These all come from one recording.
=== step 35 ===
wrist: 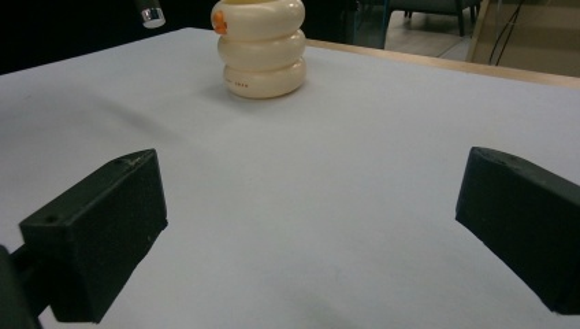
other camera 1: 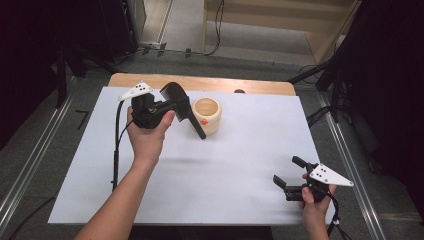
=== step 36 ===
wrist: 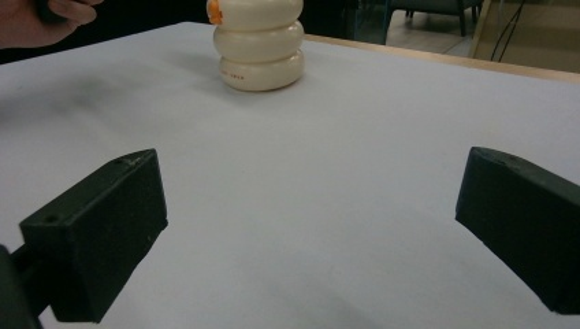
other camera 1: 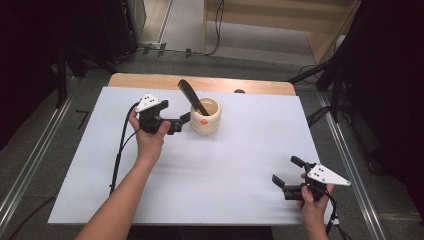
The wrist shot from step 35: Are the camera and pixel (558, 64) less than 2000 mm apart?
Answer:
yes
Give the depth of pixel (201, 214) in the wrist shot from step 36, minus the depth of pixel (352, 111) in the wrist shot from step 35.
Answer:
-119 mm
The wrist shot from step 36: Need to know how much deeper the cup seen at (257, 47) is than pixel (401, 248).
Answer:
145 mm
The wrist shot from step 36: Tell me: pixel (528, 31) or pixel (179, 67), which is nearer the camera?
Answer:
pixel (179, 67)
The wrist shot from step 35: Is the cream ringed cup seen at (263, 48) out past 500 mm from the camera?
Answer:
no
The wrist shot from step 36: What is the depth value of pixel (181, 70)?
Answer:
414 mm
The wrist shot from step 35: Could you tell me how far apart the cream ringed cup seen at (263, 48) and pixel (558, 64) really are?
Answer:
1419 mm
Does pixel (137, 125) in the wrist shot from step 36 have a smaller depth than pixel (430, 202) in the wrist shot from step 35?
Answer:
no
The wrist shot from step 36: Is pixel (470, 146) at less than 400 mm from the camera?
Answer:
yes
